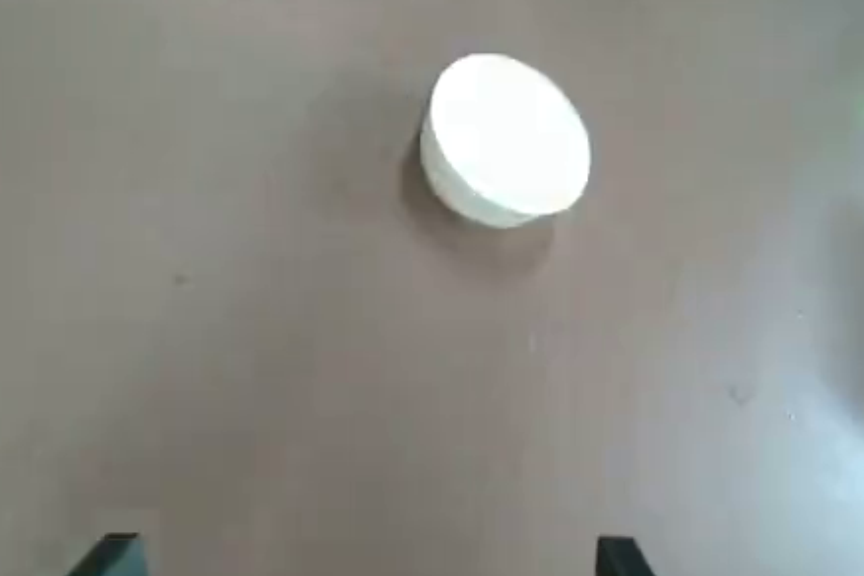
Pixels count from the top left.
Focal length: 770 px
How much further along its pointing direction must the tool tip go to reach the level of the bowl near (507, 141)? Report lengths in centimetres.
Around 37.3 cm to go.
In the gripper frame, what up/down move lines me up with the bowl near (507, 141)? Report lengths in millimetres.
The gripper should go 110 mm up.
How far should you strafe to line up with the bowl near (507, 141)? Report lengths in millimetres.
Best guess: 64 mm to the right.
